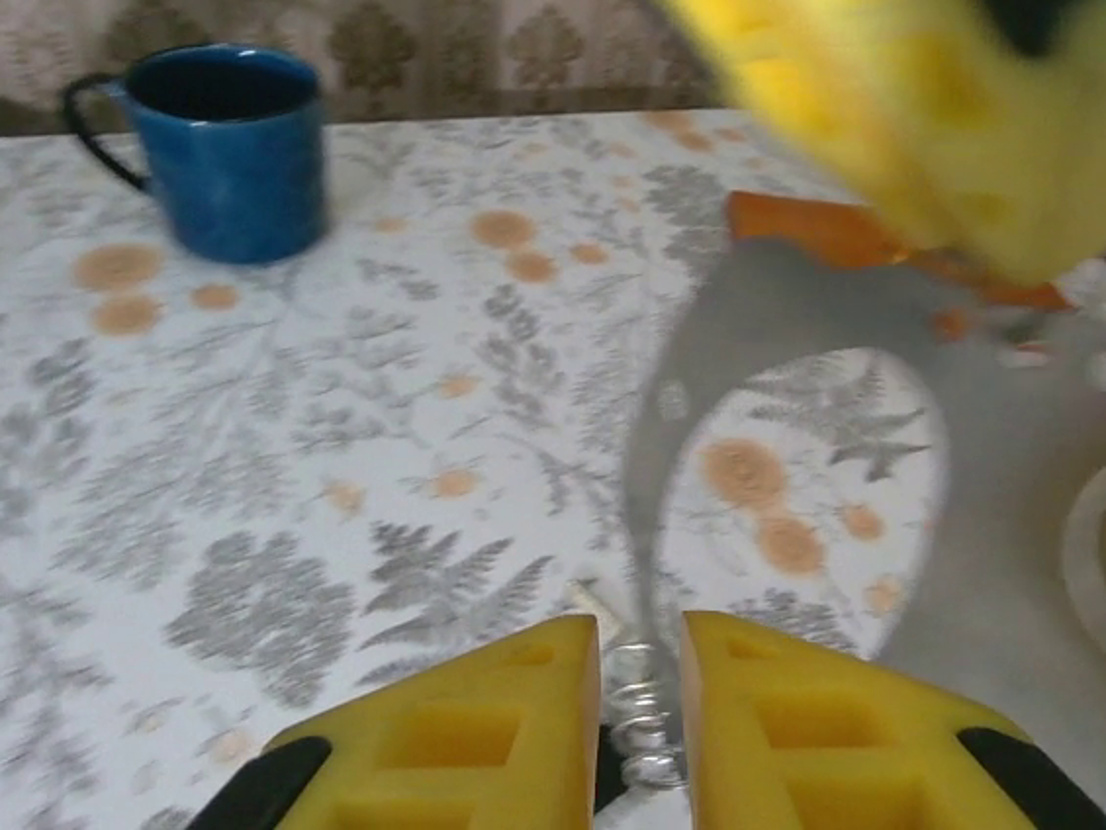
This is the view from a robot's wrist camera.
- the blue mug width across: 114 millimeters
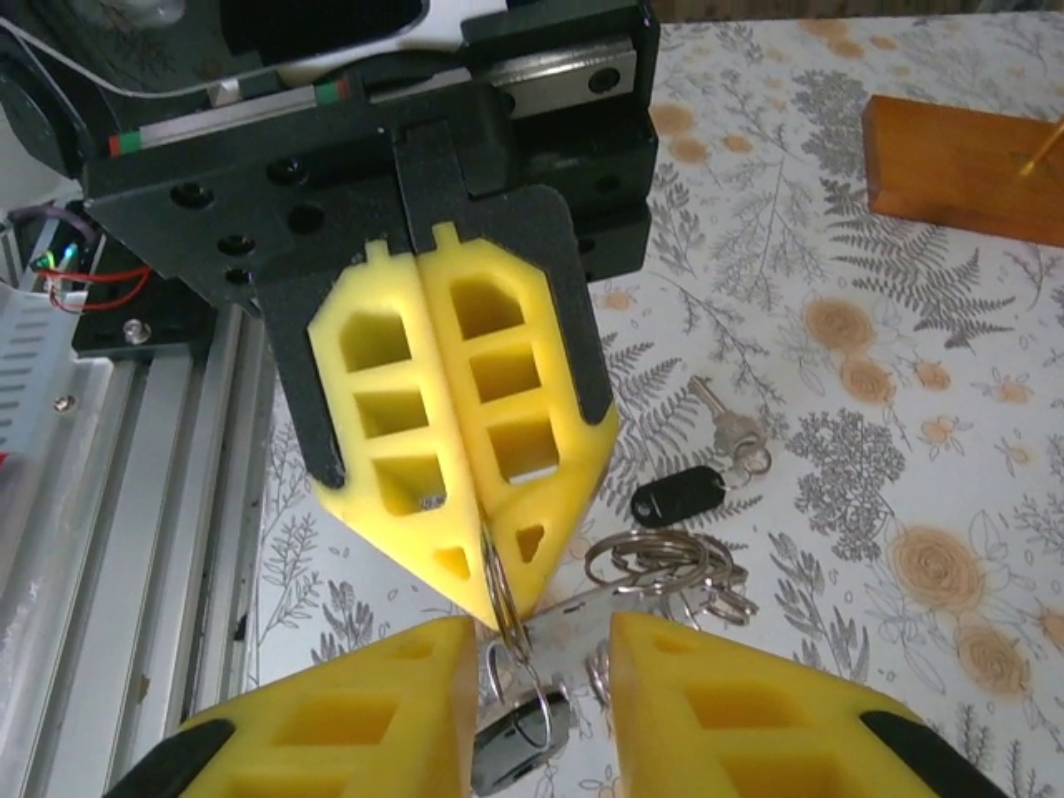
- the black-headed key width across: 23 millimeters
